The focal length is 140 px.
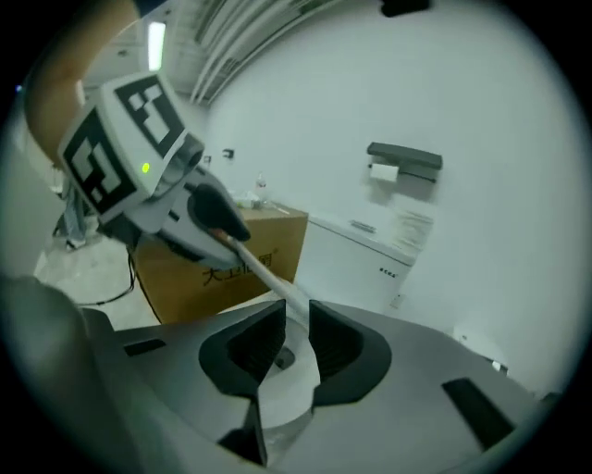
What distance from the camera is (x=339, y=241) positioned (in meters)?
0.417

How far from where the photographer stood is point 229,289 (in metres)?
0.578

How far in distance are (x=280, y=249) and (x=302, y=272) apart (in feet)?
0.788

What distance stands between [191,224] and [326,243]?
15.57 inches

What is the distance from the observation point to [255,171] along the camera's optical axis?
115.7cm

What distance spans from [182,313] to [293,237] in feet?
2.134

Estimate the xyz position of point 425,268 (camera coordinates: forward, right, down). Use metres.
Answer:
(0.451, 0.536, 0.143)

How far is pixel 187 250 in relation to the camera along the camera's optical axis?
0.338ft

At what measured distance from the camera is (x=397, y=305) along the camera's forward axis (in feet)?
1.765

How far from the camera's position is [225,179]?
166.1cm

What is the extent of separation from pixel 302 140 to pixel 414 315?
1129mm

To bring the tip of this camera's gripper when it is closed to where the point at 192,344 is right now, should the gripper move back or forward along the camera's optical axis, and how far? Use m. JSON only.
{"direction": "back", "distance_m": 0.065}

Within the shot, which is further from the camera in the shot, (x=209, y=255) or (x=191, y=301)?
(x=191, y=301)

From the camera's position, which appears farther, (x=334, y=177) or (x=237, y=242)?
(x=334, y=177)

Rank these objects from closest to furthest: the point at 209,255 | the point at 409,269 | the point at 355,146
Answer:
1. the point at 209,255
2. the point at 409,269
3. the point at 355,146

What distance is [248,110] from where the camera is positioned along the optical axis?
1167mm

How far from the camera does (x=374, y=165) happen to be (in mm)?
487

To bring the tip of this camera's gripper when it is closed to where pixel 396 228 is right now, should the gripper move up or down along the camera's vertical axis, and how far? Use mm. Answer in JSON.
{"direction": "up", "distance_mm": 70}

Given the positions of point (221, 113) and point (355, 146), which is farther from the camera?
point (221, 113)

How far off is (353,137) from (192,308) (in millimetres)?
1069

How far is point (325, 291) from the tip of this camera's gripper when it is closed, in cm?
40.2

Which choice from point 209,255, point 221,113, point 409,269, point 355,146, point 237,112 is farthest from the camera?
point 221,113

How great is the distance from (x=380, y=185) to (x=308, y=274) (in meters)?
0.490

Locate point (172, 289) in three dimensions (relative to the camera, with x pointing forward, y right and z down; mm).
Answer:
(392, -450, 200)

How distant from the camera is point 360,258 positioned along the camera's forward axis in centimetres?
37.5

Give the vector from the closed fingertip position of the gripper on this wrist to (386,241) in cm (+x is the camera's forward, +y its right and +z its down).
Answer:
(23.7, 25.4, -3.5)

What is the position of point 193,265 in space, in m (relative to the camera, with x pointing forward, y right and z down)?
(0.433, -0.368, 0.111)
